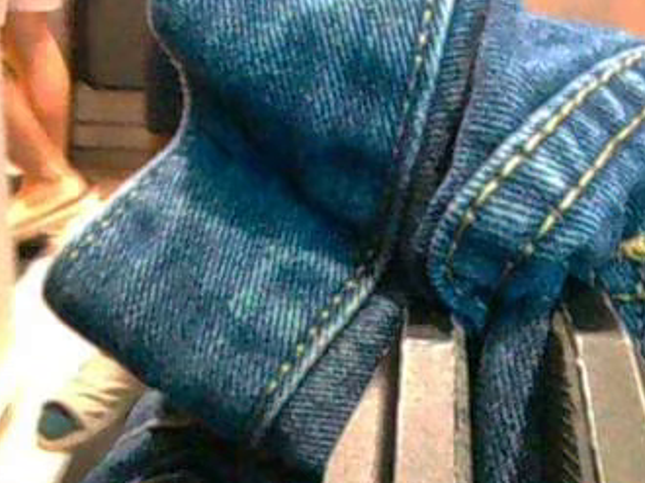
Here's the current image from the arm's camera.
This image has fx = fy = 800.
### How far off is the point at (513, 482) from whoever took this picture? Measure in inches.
The point at (513, 482) sits about 3.3 inches away.

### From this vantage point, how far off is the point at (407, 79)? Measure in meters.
It's 0.091 meters away.

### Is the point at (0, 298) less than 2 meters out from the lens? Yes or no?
yes

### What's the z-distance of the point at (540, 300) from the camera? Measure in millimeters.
Around 87 millimeters.

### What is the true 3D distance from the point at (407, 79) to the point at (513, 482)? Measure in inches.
My estimate is 1.8 inches.

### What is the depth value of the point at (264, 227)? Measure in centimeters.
Its depth is about 10.1 centimeters.

